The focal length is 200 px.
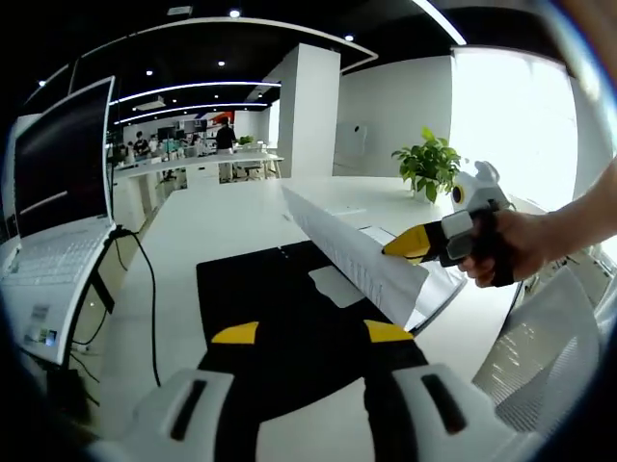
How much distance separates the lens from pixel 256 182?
1.038m

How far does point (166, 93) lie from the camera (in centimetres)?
357.6

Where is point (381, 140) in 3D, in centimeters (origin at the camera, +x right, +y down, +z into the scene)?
(114.2, -149.3, 294.5)

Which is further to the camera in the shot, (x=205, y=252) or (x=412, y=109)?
(x=412, y=109)

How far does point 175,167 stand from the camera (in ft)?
6.107

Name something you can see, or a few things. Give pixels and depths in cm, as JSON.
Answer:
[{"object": "black cover", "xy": [260, 289], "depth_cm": 32.2}, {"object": "potted plant", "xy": [428, 165], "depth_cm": 80.1}, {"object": "lifted page", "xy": [352, 250], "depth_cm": 23.2}]

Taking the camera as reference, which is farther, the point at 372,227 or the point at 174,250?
the point at 372,227

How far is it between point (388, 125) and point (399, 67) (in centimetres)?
109.8

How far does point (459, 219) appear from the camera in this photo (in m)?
0.161

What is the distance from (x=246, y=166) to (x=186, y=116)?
3.829 meters

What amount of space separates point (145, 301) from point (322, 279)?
327mm

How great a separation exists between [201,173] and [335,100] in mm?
2262

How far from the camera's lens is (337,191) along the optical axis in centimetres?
94.6

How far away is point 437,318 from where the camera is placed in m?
0.265

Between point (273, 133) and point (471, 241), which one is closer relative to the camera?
point (471, 241)

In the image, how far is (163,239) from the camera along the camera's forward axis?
1.446ft

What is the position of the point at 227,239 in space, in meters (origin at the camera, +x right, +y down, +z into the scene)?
(-0.207, 0.019, 0.469)

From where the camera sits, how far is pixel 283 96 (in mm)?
2685
